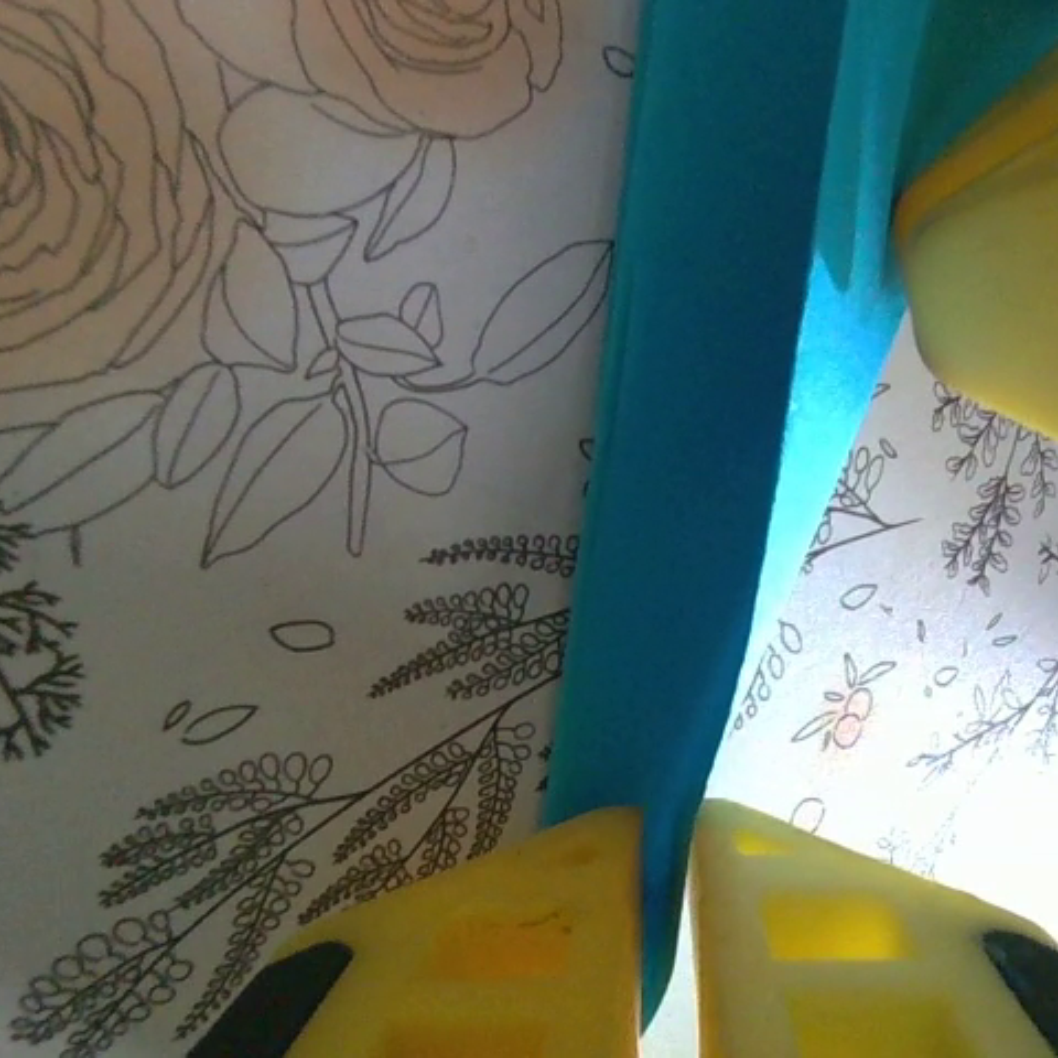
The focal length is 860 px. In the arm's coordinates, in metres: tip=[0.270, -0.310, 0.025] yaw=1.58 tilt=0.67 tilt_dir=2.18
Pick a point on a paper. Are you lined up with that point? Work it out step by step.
Paper: pixel (691, 441)
Where the gripper would land if lowered straight down: (627, 817)
Offset right in the image ≈ 0.003 m
Offset up in the image ≈ 0.044 m
Image right, in the arm's axes = (cos(yaw), sin(yaw)) = (cos(1.58), sin(1.58)) = (-0.009, 1.000)
Image up, in the arm's axes = (-sin(yaw), cos(yaw)) = (-1.000, -0.009)
Move = offset right × image right + offset up × image up = 0.003 × (-0.009, 1.000) + 0.044 × (-1.000, -0.009) = (-0.044, 0.003) m
New position = tip + move = (0.270, -0.310) + (-0.044, 0.003) = (0.226, -0.307) m
Distance to move = √((-0.044)² + 0.003²) = 0.044 m
Lined up (within 0.02 m)? 0.044 ≥ 0.02, so no
